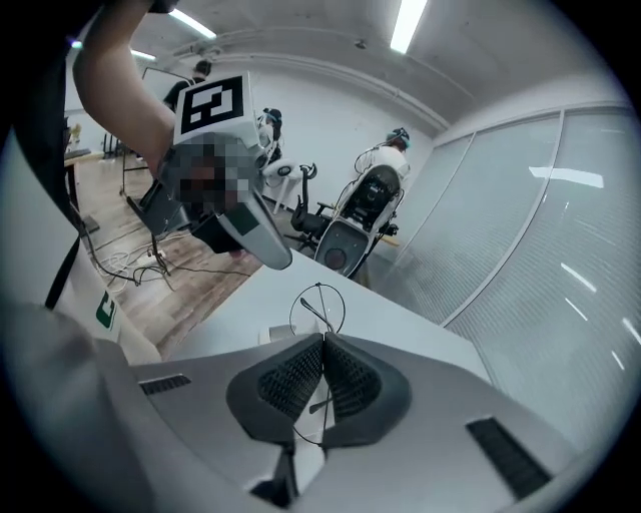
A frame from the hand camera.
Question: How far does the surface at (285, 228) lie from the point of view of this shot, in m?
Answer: 2.419

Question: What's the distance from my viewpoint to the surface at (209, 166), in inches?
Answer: 3.4

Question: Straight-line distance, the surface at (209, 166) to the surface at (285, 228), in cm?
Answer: 242.7

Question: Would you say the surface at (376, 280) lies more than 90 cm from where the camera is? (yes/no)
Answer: Yes.

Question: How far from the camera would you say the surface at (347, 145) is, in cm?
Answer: 234.6

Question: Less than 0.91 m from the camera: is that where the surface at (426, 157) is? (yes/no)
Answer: No.

